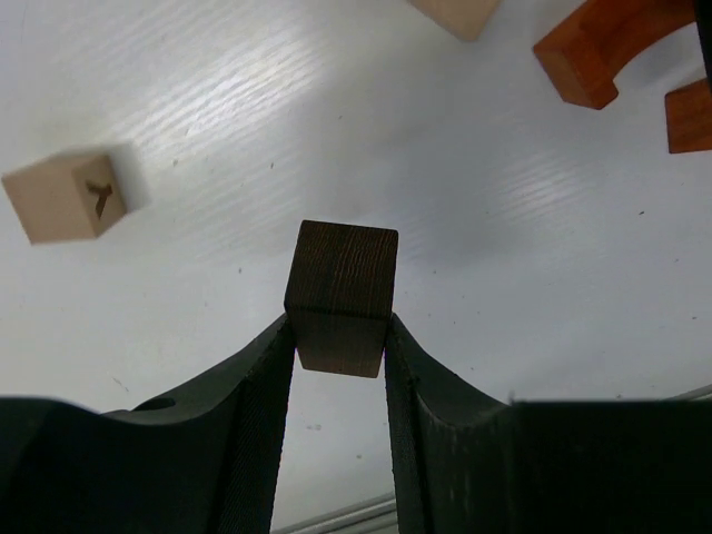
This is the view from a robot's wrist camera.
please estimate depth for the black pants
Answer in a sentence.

I can't see the black pants here.

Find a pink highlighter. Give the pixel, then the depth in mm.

I can't see the pink highlighter here.

